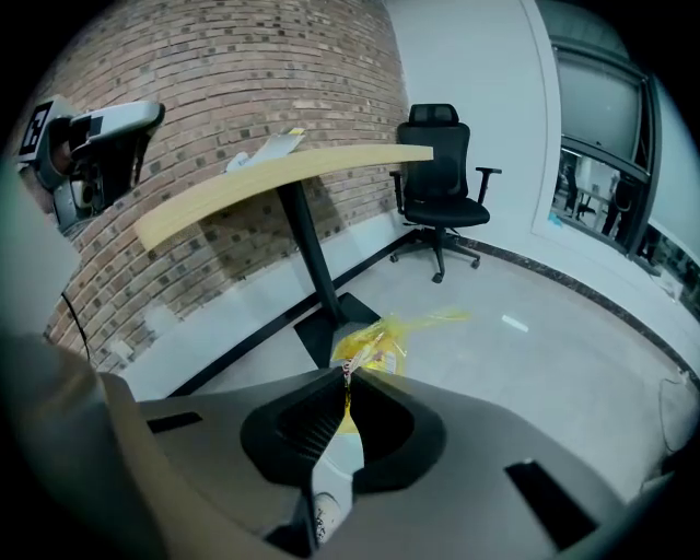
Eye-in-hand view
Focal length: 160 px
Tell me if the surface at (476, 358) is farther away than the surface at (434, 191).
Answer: no
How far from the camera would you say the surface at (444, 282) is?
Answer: approx. 100.4 centimeters
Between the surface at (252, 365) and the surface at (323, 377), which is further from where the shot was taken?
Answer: the surface at (252, 365)
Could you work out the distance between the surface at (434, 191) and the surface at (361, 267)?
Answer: approx. 81.3 centimeters
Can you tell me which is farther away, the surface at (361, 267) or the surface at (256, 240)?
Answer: the surface at (361, 267)
